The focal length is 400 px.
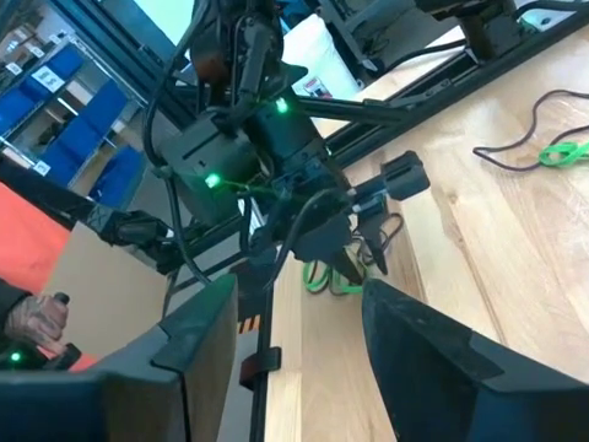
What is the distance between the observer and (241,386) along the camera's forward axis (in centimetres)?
43.9

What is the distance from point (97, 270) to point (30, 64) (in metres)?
2.272

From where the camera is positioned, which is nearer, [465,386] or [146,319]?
[465,386]

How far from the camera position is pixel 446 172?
448mm

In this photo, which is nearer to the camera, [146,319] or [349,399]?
[349,399]

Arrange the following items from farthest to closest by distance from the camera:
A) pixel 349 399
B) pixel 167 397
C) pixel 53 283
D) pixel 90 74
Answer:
pixel 90 74 → pixel 53 283 → pixel 349 399 → pixel 167 397

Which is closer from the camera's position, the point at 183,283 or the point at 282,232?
the point at 282,232

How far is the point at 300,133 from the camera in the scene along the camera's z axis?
1.097 feet

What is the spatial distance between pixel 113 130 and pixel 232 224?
3.664 meters

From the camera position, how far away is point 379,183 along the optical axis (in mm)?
358

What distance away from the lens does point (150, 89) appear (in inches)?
19.43

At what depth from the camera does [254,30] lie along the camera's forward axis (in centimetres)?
29.4

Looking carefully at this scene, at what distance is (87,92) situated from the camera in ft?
12.025

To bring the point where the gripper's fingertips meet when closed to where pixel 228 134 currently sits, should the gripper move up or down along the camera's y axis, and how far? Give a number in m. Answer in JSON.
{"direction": "up", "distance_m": 0.087}

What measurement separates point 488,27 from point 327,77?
72.46 inches

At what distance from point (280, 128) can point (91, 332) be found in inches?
82.69

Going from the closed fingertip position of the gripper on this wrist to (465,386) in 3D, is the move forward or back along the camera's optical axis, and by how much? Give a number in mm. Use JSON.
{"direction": "back", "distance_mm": 47}

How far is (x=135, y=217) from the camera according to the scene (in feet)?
2.263

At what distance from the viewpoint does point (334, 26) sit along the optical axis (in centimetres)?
241.8

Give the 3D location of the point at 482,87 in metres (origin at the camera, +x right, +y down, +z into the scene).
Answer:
(0.228, -0.162, 0.500)

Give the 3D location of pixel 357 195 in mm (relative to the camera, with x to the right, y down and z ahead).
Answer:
(56, -23, 366)

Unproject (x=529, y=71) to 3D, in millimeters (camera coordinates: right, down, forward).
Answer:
(263, -168, 466)

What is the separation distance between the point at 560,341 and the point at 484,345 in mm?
262

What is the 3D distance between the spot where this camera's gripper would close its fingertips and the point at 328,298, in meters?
0.339

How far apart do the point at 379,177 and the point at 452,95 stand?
0.742 ft

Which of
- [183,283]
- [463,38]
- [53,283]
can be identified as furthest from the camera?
[183,283]

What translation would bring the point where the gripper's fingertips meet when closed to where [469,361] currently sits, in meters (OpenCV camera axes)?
(0.026, 0.003, -0.044)
